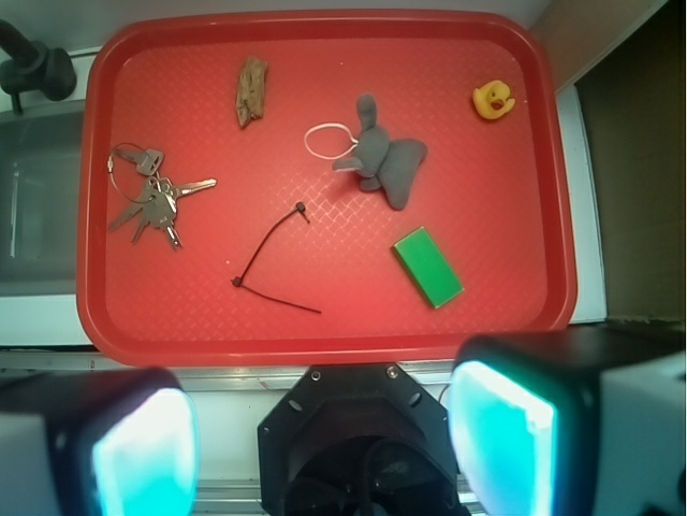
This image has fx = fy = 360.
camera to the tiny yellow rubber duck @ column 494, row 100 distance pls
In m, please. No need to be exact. It's roughly 0.30m from the lens.
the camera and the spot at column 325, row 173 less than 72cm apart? Yes.
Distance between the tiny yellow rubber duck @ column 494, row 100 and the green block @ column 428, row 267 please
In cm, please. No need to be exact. It comes to 16cm.
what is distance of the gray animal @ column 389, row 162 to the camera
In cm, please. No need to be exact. About 27cm.
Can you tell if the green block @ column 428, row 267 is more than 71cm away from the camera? No.
